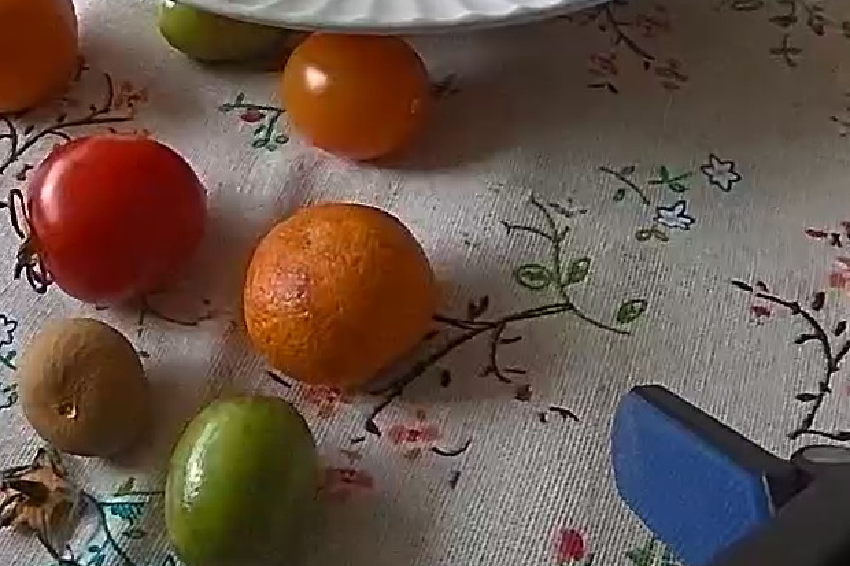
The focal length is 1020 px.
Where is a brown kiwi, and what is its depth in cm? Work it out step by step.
Location: (81, 384)
Edges: (87, 317), (87, 458)
Apparent size = 458 - 317 = 141 px
Actual size ≈ 2.7 cm
Distance from the camera = focal length * actual size / apparent size = 1020 * 2.7 / 141 = 19.5 cm
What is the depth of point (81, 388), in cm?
18.3
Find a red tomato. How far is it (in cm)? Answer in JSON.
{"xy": [118, 217], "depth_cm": 20.0}
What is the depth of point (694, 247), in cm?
19.9
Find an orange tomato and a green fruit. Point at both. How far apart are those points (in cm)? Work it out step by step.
Orange tomato: at (355, 95), depth ≈ 21.8 cm
Green fruit: at (240, 484), depth ≈ 16.3 cm
Difference across the image ≈ 7.1 cm
Depth difference = 21.8 - 16.3 = 5.5 cm
Straight-line distance = sqrt(difference across the image^2 + depth difference^2) = sqrt(7.1^2 + 5.5^2) = 9.0 cm
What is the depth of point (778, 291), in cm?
18.9
